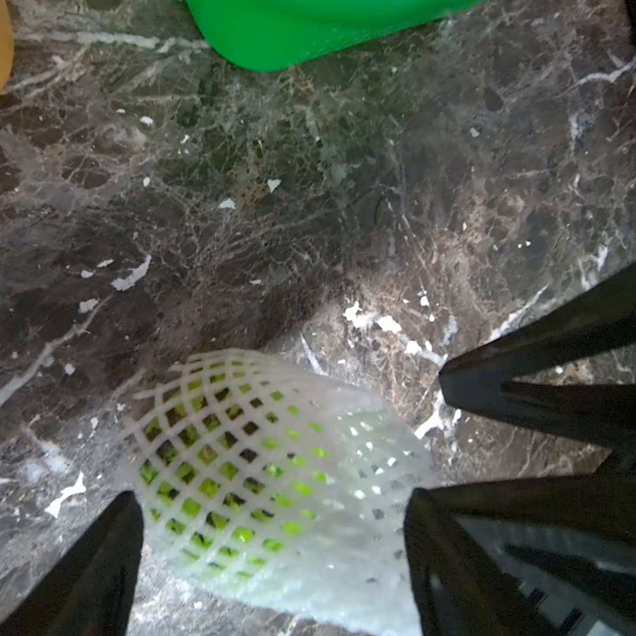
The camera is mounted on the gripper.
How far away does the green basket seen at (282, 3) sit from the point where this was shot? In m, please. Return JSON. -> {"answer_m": 0.12}
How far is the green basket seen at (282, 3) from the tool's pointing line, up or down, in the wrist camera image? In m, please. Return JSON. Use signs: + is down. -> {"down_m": -0.11}
